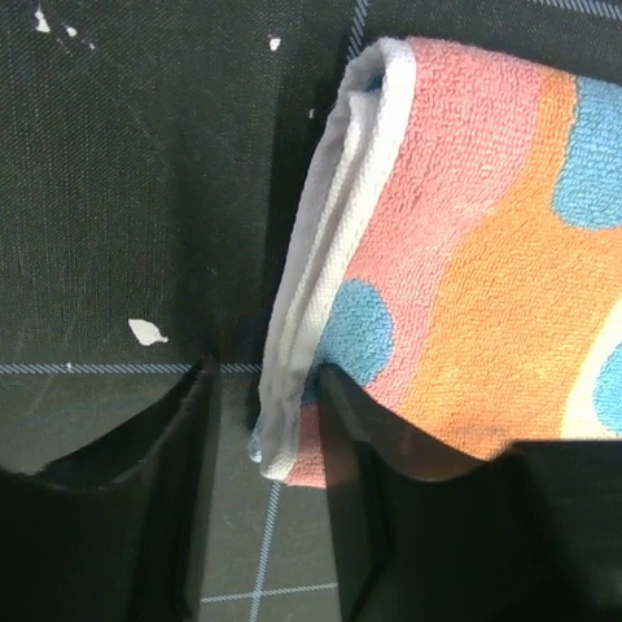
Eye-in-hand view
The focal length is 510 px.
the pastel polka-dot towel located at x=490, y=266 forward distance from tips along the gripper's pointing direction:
0.7 inches
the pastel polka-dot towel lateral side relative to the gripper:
right
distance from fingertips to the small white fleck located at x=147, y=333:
1.4 inches
